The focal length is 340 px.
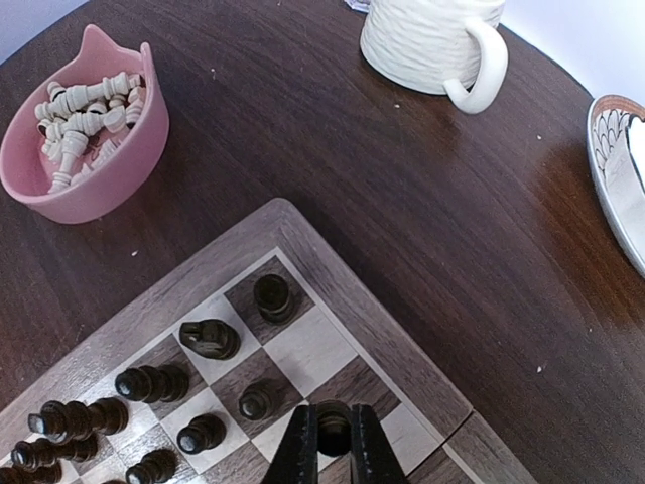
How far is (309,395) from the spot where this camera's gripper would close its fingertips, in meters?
0.047

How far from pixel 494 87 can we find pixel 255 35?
197 mm

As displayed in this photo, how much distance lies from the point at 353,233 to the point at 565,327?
153 millimetres

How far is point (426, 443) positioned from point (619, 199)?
210 mm

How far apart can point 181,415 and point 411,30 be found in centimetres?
25.4

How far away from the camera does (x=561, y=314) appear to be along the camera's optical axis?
18.3cm

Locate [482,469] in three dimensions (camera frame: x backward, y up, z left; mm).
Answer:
(-126, -109, -74)

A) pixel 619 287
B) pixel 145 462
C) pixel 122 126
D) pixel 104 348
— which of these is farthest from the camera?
pixel 619 287

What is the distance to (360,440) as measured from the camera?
0.232 ft

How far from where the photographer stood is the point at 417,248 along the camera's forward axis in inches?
7.56

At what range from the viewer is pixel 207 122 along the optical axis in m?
0.215

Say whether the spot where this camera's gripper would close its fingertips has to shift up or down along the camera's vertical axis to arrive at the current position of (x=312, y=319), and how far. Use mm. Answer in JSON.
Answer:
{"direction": "up", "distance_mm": 19}

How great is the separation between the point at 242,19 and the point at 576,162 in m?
0.320

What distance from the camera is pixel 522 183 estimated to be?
0.216 metres

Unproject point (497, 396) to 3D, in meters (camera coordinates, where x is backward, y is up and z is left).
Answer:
(-0.163, -0.089, -0.096)

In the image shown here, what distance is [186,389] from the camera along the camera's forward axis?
0.132 metres

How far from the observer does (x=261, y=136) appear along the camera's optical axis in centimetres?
21.3

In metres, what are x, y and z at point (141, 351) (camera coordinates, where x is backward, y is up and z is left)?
(-0.137, -0.052, 0.087)

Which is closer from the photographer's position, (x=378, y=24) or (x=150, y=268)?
(x=150, y=268)

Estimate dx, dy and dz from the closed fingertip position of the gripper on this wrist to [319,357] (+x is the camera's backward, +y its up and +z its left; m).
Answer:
(-0.051, 0.003, 0.005)

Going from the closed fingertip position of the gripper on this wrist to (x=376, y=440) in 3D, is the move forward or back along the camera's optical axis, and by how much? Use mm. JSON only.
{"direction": "back", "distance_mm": 22}

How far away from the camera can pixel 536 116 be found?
245 millimetres

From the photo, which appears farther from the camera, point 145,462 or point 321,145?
point 321,145

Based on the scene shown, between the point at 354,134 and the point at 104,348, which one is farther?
the point at 354,134

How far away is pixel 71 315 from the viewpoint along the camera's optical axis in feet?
0.530

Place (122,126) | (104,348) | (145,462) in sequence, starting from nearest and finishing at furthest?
(145,462), (104,348), (122,126)

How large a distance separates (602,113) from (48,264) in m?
0.437
